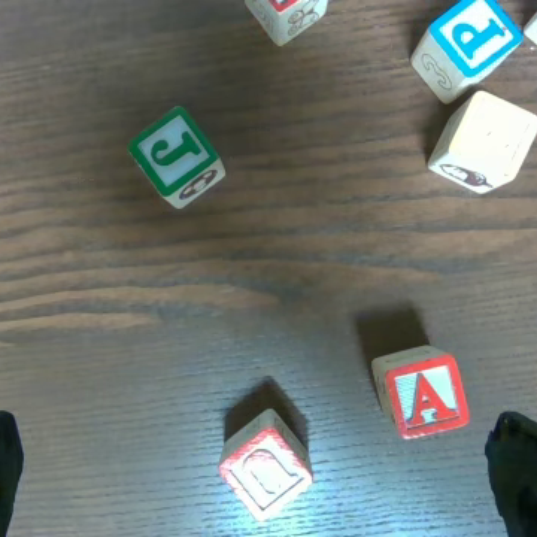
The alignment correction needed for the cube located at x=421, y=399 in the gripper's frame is 7.2 centimetres right and 6.4 centimetres down.
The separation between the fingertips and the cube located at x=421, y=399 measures 12.9 centimetres.
